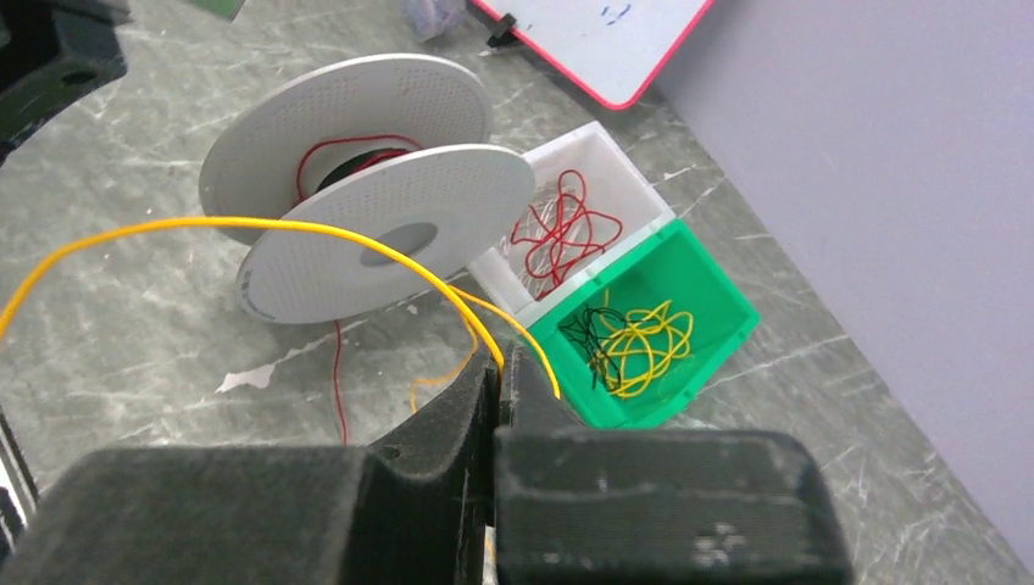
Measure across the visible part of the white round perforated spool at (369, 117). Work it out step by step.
Real span ≈ 17.0 cm
Endpoints: (200, 179), (476, 78)
Apparent span = √((476 - 200)² + (179 - 78)²) = 294 px
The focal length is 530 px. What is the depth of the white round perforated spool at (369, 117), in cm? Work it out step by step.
Depth = focal length × real span / apparent span = 530 × 17.0 / 294 = 30.6 cm
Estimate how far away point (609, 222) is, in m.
0.531
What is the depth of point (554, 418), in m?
0.091
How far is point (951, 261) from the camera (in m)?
0.529
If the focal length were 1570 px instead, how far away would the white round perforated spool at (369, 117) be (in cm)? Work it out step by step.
Depth = focal length × real span / apparent span = 1570 × 17.0 / 294 = 90.8 cm
